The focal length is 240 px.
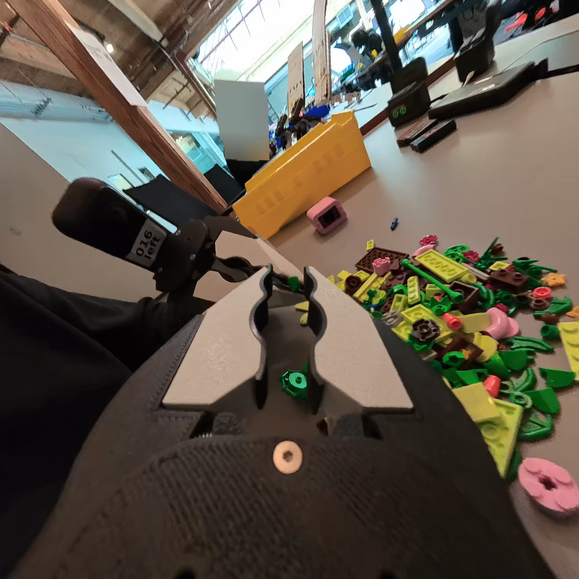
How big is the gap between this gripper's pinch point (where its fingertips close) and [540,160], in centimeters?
25.7

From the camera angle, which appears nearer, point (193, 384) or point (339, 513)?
point (339, 513)

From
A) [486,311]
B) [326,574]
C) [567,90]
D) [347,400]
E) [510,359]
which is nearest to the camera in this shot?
[326,574]

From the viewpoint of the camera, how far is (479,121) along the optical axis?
0.339 metres

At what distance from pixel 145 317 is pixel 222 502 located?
43.0cm

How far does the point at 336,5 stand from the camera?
4762 mm

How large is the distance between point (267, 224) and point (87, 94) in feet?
21.718

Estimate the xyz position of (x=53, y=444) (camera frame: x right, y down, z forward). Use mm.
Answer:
(-216, 142, 222)

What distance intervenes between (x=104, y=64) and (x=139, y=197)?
3.369 feet

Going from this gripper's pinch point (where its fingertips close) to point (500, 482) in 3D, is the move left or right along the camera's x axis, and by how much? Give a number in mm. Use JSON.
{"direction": "right", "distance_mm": 43}

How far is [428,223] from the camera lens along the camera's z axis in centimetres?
25.2

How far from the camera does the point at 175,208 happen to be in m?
1.312

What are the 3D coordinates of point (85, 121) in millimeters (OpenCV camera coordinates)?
(-3645, -2999, 4333)

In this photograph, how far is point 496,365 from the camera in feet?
0.409

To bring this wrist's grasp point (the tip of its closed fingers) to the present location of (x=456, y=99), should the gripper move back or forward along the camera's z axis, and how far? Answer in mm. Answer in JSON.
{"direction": "forward", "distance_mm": 231}

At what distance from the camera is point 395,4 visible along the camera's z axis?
4.098m

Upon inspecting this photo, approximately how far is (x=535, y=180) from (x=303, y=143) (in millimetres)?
524

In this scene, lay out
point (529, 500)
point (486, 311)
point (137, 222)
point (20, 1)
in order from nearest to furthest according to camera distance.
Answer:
point (529, 500), point (486, 311), point (137, 222), point (20, 1)

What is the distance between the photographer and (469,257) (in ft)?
0.607

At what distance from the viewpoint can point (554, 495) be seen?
3.43 inches

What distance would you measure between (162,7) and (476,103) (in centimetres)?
653.0

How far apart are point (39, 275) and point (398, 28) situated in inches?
274.89

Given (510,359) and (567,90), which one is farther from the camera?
(567,90)

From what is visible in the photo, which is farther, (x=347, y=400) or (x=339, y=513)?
(x=347, y=400)

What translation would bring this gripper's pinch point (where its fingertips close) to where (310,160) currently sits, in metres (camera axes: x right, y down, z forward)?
(0.040, -0.227, 0.302)

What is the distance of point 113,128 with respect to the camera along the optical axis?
16.399 feet

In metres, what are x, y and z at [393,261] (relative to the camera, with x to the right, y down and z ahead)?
(0.094, -0.025, 0.218)
